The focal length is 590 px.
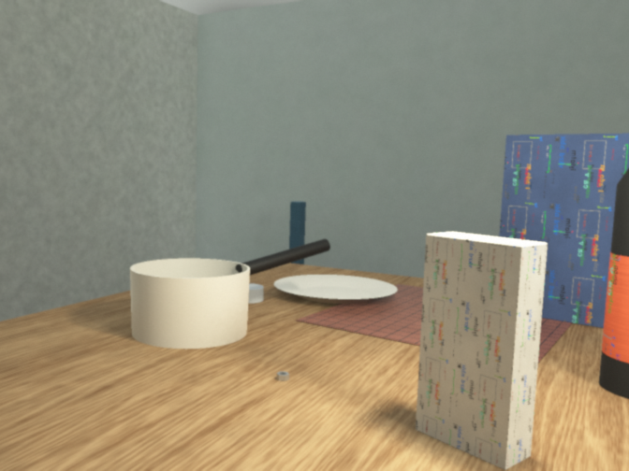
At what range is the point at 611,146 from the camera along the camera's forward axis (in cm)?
93.9

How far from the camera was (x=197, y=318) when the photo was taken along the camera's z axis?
2.508 feet

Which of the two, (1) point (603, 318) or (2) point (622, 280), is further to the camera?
(1) point (603, 318)

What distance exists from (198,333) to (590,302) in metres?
0.629

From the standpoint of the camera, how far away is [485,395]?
0.499m

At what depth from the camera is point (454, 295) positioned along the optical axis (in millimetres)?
516

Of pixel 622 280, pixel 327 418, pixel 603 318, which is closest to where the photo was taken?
pixel 327 418

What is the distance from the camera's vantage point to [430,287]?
1.756ft

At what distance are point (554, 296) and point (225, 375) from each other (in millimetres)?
601

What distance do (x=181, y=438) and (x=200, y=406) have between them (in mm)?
71

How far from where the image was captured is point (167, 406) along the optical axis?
579 millimetres

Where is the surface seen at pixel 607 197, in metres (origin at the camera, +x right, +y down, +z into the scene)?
(0.457, -0.059, 0.947)

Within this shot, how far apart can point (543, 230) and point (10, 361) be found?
0.826m

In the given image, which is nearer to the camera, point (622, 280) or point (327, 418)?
point (327, 418)

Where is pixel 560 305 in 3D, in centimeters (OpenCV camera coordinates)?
(40.5, 11.5, 99.8)

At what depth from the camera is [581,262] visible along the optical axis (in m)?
0.975

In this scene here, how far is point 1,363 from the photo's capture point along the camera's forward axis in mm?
677

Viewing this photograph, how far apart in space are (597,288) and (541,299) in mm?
536

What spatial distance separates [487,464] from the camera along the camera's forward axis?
0.496 metres

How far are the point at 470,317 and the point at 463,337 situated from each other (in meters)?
0.020

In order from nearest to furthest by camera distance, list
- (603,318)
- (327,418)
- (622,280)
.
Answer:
(327,418) < (622,280) < (603,318)

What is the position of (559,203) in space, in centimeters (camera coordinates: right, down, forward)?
(39.9, -5.3, 98.7)
